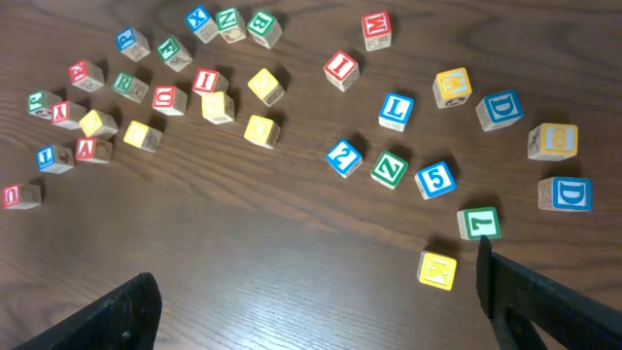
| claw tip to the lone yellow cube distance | 25.6 cm. |
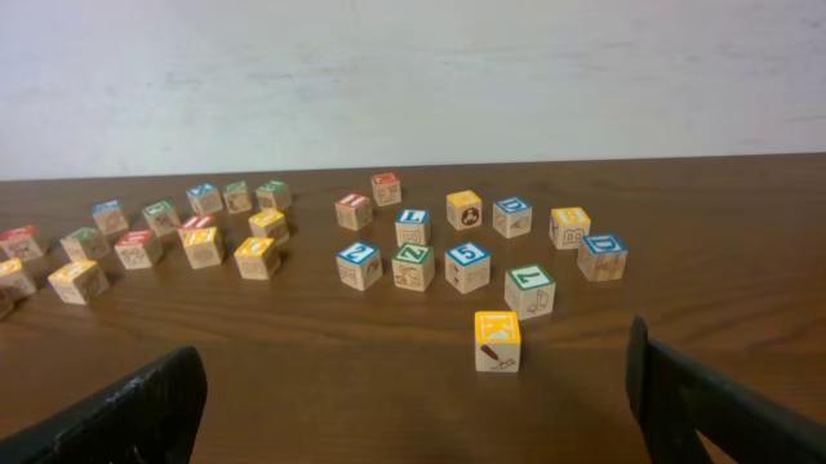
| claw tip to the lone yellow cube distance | 20.2 cm. |
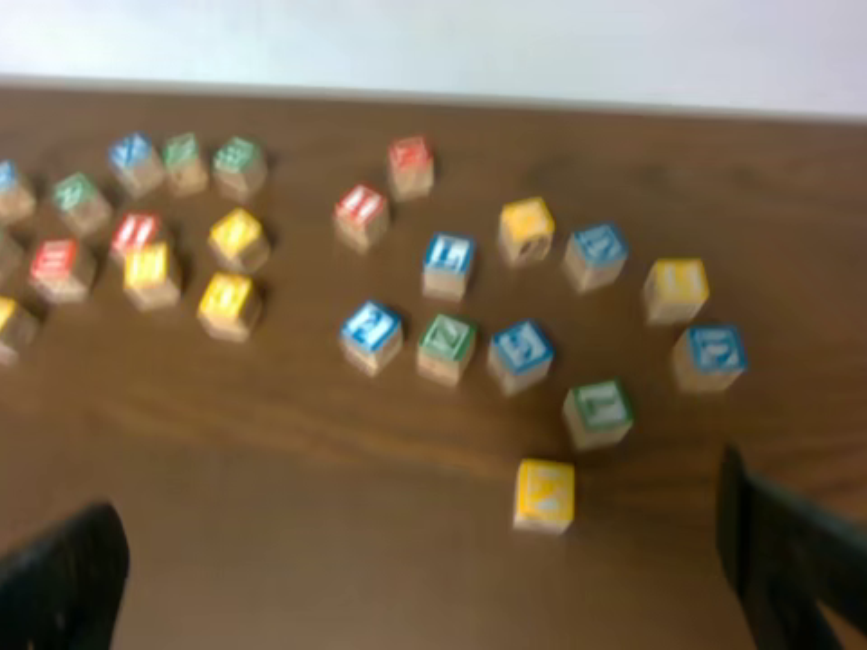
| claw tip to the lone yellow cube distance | 25.0 cm. |
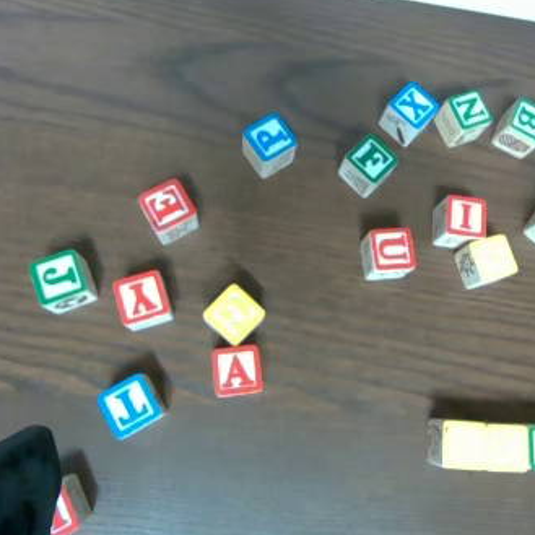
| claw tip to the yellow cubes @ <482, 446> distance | 28.9 cm. |
